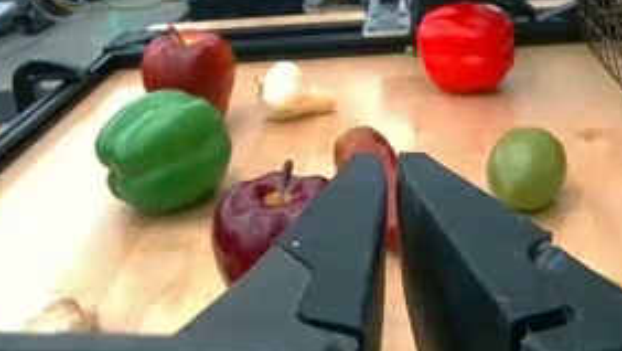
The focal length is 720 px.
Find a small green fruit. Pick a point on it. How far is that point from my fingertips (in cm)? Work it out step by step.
Where the fingertips would meet: at (391, 198), depth ≈ 11.0 cm
Small green fruit: at (523, 162), depth ≈ 44.0 cm
Ahead = object depth - fingertip depth = 44.0 - 11.0 = 33.0 cm
Right of the fingertips ≈ 11.2 cm
Down from the fingertips ≈ 3.6 cm
Total distance = √(ahead² + right² + down²) = √(33.0² + 11.2² + 3.6²) = 35.0 cm
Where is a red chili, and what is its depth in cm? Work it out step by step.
Pixel: (464, 29)
Edges: (417, 46), (512, 46)
Apparent size = 512 - 417 = 95 px
Actual size ≈ 8.4 cm
Distance = focal length × actual size / apparent size = 720 × 8.4 / 95 = 63.7 cm
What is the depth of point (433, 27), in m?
0.647
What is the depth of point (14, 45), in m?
3.868
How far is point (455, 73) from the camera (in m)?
0.648
